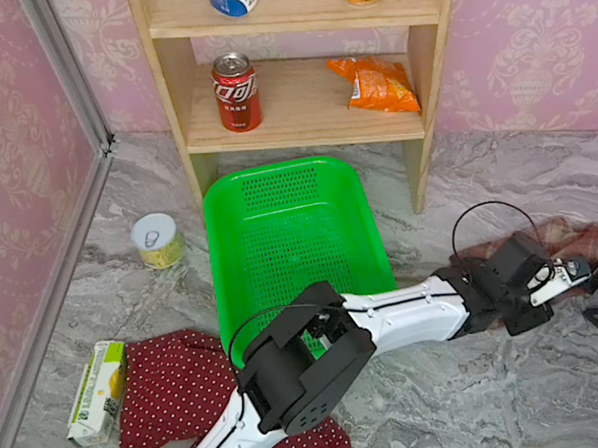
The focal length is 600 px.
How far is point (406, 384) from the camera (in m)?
0.90
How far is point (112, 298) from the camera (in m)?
1.00
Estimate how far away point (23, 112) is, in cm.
99.7
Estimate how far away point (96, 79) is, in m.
1.16
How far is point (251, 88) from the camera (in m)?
0.87
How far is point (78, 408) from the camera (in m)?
0.84
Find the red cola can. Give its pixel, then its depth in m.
(235, 78), 0.859 m
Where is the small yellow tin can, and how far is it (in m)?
(157, 240), 1.003 m
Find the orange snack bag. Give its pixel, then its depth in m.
(378, 84), 0.919 m
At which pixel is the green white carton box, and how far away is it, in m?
(96, 403), 0.842 m
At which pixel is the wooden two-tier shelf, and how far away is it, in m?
(261, 47), 1.098 m
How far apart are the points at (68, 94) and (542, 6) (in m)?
0.88
